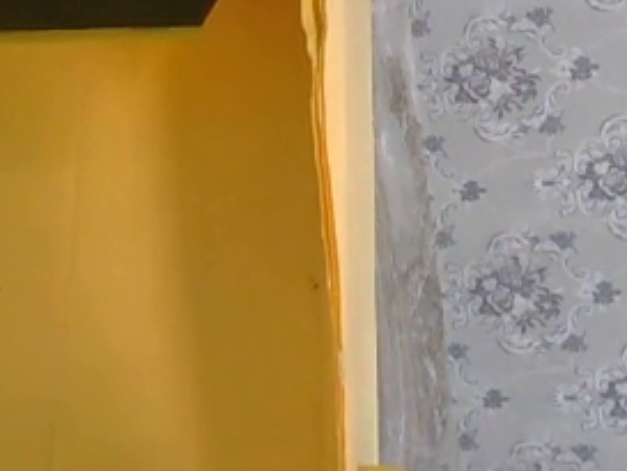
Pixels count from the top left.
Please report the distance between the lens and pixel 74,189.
15.2 cm
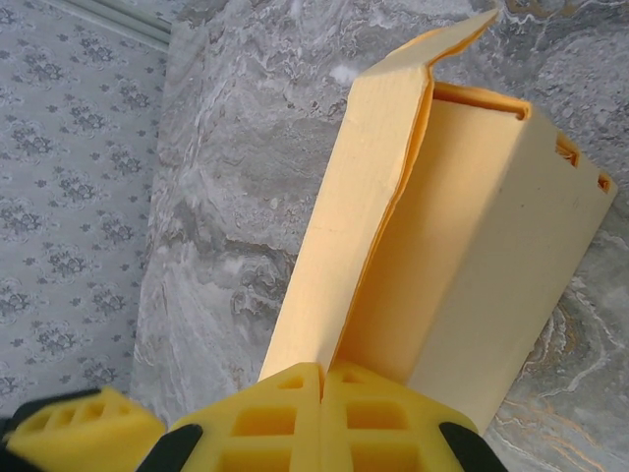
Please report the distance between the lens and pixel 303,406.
7.0 cm
